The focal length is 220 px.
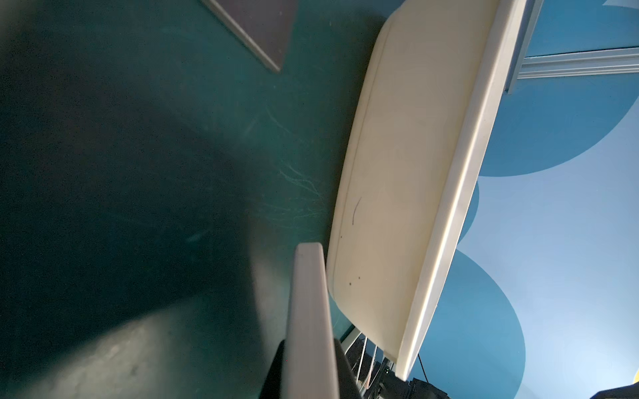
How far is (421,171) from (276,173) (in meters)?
0.074

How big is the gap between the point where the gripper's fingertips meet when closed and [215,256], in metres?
0.056

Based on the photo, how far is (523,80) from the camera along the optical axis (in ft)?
1.899

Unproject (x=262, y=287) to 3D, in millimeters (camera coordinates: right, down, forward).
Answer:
(-30, 38, 129)

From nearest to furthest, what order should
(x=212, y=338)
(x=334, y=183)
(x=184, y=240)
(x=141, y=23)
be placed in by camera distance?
(x=141, y=23) → (x=184, y=240) → (x=212, y=338) → (x=334, y=183)

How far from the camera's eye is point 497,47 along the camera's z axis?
96 millimetres

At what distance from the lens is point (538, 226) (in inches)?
23.68

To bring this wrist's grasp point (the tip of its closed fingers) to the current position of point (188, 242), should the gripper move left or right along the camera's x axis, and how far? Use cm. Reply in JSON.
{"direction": "left", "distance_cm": 5.0}

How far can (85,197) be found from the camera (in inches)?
2.44

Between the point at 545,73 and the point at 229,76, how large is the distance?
0.808 metres

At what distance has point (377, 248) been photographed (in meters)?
0.133

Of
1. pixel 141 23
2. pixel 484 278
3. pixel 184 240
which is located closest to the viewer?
pixel 141 23

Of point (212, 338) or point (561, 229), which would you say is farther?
point (561, 229)

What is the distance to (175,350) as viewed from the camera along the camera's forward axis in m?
0.095

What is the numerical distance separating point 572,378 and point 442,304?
338 millimetres

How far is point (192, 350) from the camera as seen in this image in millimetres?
102

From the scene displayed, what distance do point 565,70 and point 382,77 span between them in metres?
0.719

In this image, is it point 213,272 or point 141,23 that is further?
point 213,272

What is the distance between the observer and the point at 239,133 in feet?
0.309

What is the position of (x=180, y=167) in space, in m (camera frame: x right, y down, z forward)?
(-0.048, -0.016, 0.080)

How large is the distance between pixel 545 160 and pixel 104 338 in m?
0.853

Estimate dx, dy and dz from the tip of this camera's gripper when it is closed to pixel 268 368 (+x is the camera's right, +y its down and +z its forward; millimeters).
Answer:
(-33, 48, 60)

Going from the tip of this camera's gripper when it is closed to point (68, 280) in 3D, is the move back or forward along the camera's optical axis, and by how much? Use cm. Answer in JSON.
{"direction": "back", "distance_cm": 3.2}

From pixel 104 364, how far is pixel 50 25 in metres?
0.092

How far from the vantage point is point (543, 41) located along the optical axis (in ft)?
1.643

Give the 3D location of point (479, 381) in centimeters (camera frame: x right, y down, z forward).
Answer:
(53.4, 50.2, 72.1)

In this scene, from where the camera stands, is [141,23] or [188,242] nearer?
[141,23]
